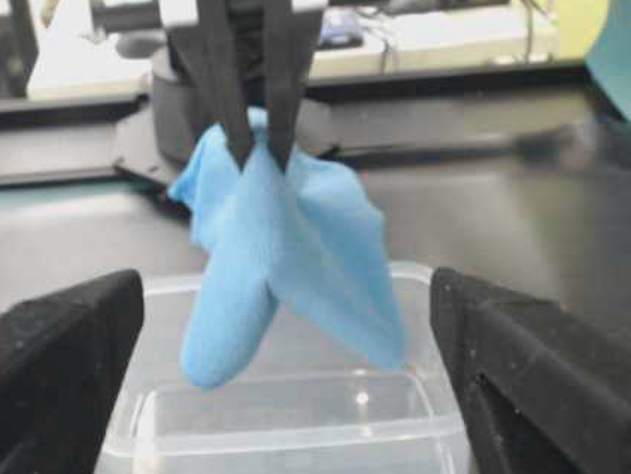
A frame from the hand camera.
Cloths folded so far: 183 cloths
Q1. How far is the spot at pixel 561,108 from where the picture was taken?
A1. 89.0cm.

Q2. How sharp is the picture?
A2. It is rather soft and blurry, with little fine detail.

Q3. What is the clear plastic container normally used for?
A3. Storing or holding things

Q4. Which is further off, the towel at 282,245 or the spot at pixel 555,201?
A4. The spot at pixel 555,201.

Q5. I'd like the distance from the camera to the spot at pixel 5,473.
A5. 12.2cm.

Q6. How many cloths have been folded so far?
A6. 183 cloths

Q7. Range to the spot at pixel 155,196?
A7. 76.1cm.

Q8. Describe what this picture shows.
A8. A black robot gripper holds a blue cloth above a clear plastic container on a dark surface, with another gripper's black fingers at the left and right edges.

